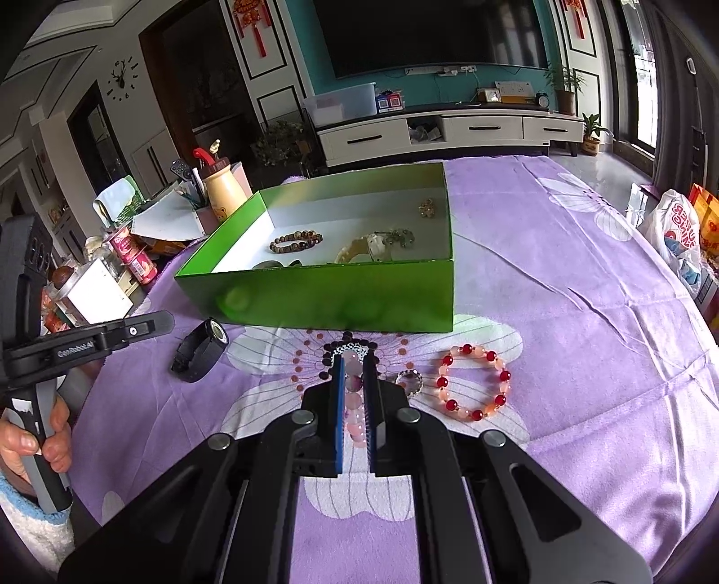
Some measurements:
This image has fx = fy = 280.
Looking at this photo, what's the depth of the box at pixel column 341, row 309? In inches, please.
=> 9 in.
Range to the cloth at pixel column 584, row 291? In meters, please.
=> 0.20 m.
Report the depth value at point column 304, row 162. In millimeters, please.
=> 1700 mm.
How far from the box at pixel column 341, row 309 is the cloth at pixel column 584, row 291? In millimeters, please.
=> 232 mm.
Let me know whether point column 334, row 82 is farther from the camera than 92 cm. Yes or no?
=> Yes.
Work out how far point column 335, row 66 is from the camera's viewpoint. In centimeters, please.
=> 149 cm.
